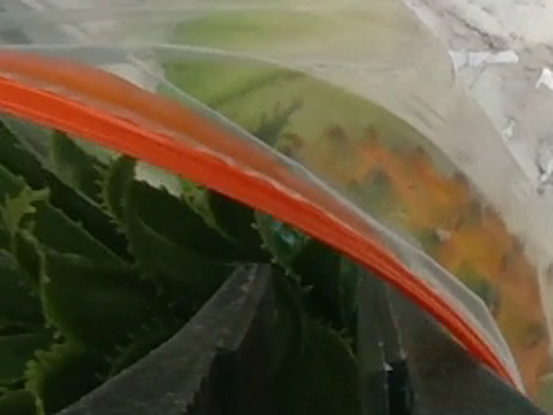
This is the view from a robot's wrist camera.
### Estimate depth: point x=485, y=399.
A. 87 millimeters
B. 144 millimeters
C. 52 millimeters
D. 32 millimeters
A. 87 millimeters

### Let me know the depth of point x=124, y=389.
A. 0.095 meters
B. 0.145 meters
A. 0.095 meters

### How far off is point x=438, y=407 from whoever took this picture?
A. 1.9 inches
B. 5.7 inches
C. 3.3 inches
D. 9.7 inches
C. 3.3 inches

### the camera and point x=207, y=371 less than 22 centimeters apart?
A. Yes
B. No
A. Yes

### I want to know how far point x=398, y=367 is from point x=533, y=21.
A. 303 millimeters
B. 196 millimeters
A. 303 millimeters

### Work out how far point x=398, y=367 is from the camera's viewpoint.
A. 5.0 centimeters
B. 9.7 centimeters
B. 9.7 centimeters

